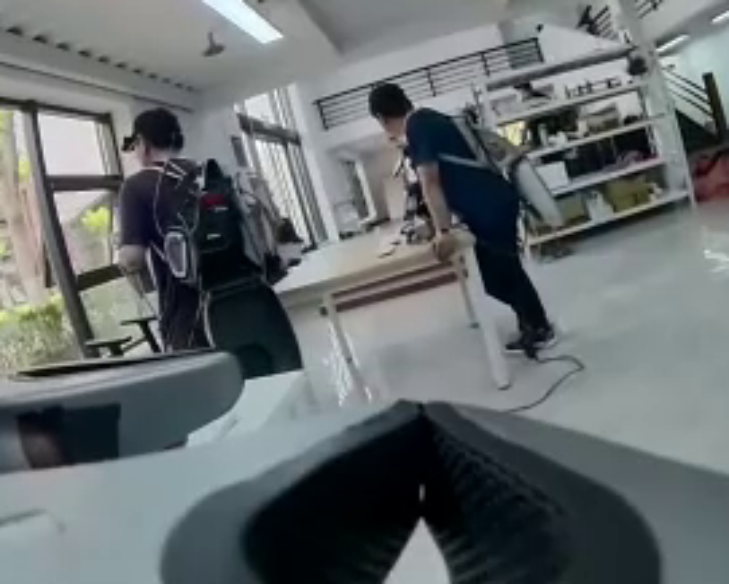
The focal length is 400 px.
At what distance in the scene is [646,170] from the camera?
3.75 metres

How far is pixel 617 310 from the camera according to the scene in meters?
2.18

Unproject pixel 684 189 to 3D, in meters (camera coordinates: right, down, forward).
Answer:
(3.414, -0.968, 3.457)

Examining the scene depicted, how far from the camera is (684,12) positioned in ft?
10.39

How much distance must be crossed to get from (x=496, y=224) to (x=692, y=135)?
453.8 centimetres

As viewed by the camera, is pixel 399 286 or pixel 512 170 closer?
pixel 512 170

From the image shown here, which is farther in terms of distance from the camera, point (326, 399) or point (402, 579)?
point (326, 399)

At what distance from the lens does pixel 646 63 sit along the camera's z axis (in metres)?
3.24

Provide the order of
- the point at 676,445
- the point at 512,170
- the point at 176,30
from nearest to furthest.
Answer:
the point at 676,445
the point at 512,170
the point at 176,30

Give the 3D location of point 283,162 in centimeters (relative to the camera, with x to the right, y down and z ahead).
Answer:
(-110.6, -168.0, 523.1)

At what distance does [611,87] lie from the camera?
3.42 metres

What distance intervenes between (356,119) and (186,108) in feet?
6.85

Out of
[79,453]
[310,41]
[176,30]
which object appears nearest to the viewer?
[79,453]

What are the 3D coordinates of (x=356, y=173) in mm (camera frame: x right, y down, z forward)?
(-128, -1536, 5191)

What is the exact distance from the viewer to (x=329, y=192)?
17.293ft

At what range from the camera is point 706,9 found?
9.832ft

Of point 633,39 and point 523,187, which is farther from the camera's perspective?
point 633,39

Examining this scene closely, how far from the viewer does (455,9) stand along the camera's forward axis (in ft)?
12.28

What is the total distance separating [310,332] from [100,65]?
312.1 centimetres

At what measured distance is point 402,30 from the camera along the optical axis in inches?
155.42

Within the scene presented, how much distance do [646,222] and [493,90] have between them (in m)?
2.13

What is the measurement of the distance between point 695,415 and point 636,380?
1.137 feet

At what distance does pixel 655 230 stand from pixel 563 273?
3.752 ft
